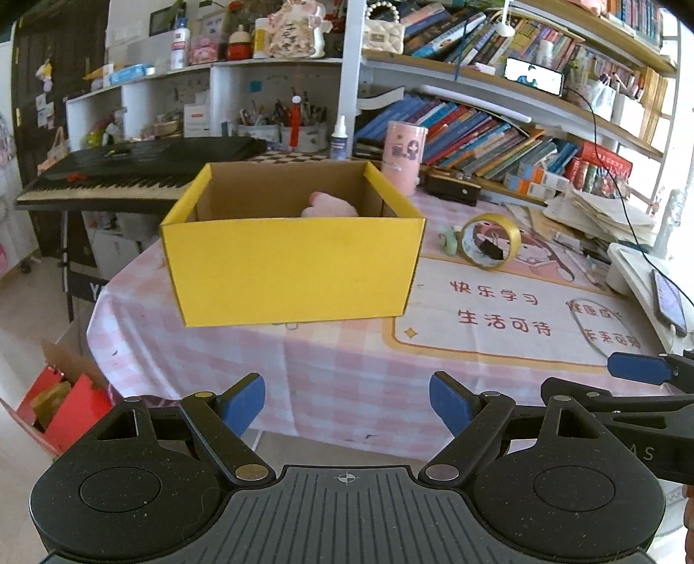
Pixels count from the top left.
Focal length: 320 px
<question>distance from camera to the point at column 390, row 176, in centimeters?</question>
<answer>68.3</answer>
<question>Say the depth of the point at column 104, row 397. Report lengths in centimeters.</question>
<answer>70.5</answer>
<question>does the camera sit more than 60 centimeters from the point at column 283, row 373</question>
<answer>nope</answer>
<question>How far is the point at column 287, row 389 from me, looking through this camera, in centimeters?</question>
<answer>36.2</answer>
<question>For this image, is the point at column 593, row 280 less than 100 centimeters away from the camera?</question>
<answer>yep</answer>
